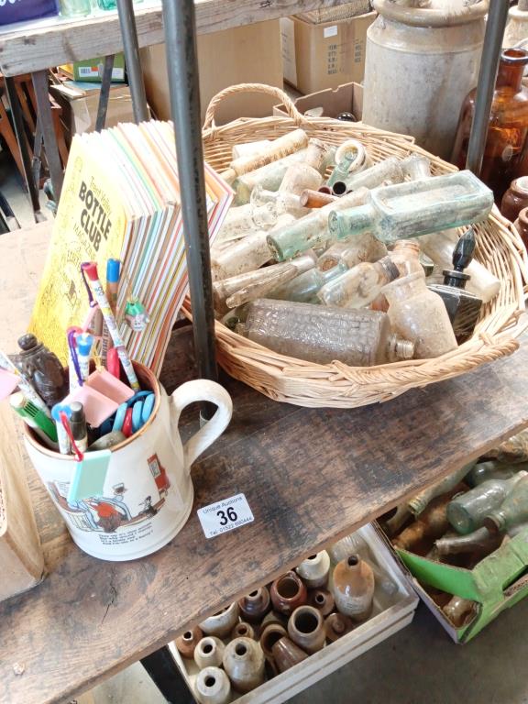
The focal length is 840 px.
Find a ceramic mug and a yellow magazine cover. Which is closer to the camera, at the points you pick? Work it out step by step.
Ceramic mug: pixel (137, 477), depth ≈ 60.5 cm
Yellow magazine cover: pixel (77, 245), depth ≈ 72.5 cm
Compare the depths: 60.5 < 72.5
Answer: ceramic mug
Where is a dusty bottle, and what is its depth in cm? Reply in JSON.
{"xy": [325, 334], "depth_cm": 76.1}
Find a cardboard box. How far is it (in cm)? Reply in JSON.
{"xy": [224, 71], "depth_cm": 193.6}
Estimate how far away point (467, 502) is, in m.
1.089
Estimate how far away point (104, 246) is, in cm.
67.7
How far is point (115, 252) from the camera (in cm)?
66.0
